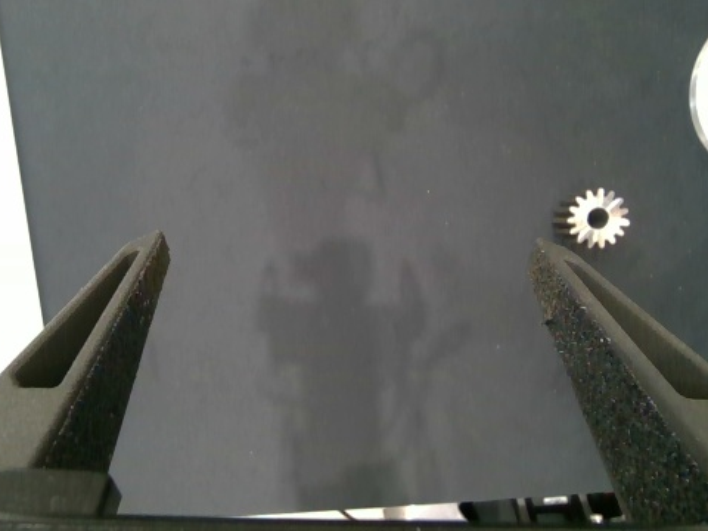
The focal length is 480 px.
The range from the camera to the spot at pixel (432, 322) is 38.6 centimetres.
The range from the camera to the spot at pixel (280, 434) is 39.1 centimetres.
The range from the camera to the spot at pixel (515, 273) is 38.4 centimetres.
